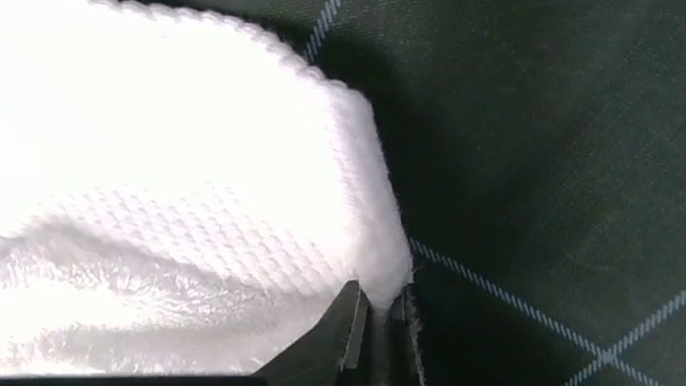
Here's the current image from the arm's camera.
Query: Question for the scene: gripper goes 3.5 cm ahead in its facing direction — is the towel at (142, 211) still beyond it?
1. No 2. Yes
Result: 1.
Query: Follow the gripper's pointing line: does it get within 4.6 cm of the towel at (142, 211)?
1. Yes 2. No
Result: 2.
